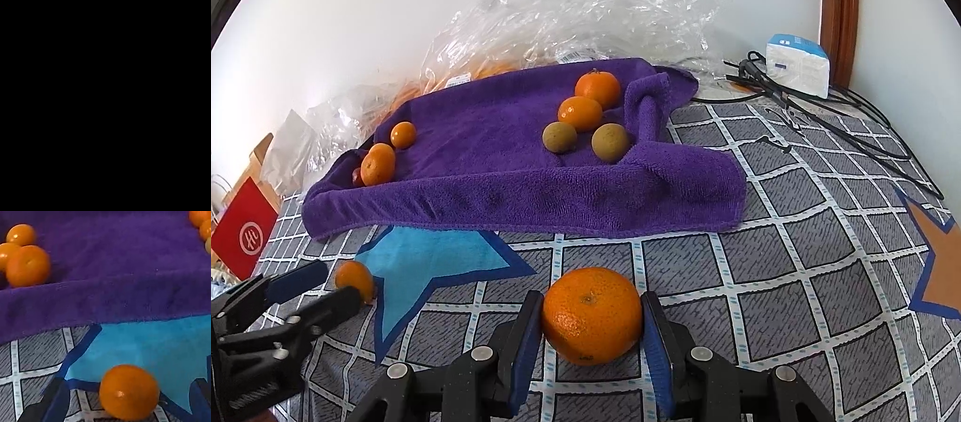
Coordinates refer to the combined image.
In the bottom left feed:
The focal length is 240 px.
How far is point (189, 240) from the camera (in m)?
0.26
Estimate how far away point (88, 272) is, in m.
0.21
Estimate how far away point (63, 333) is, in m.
0.17
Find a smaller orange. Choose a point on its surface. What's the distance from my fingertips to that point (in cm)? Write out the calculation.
Where the fingertips would meet: at (129, 383), depth ≈ 13.1 cm
Smaller orange: at (129, 392), depth ≈ 11.7 cm
Forward = object depth - fingertip depth = 11.7 - 13.1 = -1.4 cm
Right of the fingertips ≈ 0.0 cm
Down from the fingertips ≈ 0.1 cm
Straight-line distance = sqrt(forward^2 + right^2 + down^2) = sqrt((-1.4)^2 + 0.0^2 + 0.1^2) = 1.4 cm
